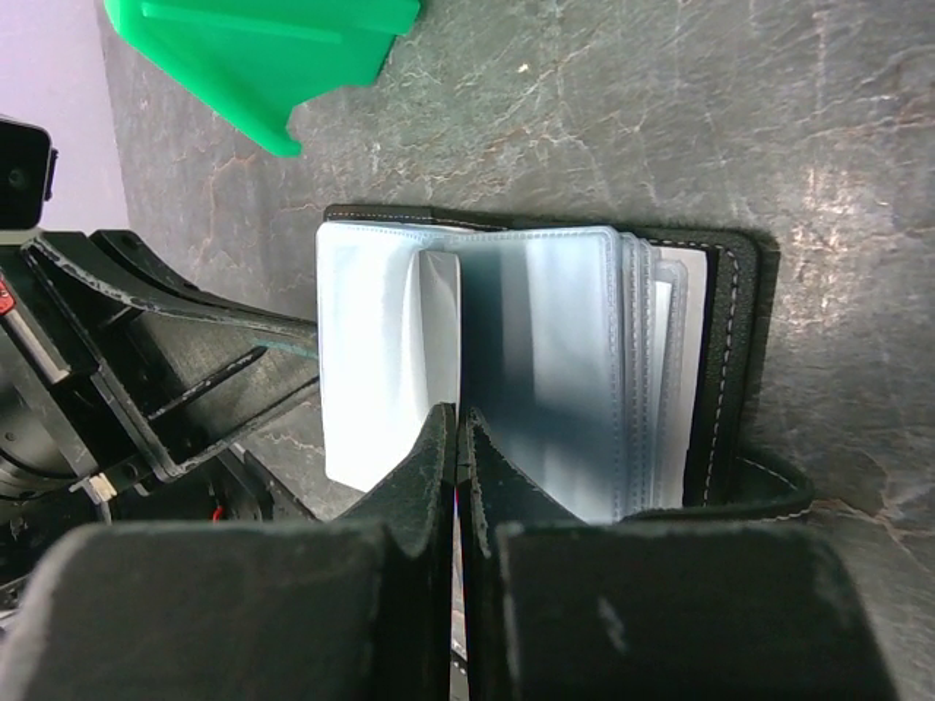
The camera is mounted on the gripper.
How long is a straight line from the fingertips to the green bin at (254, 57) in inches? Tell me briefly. The Euclidean distance from the gripper fingertips to the green bin at (254, 57) is 4.4 in.
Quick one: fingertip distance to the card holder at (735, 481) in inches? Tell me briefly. Straight-line range from the fingertips to the card holder at (735, 481): 2.6 in.
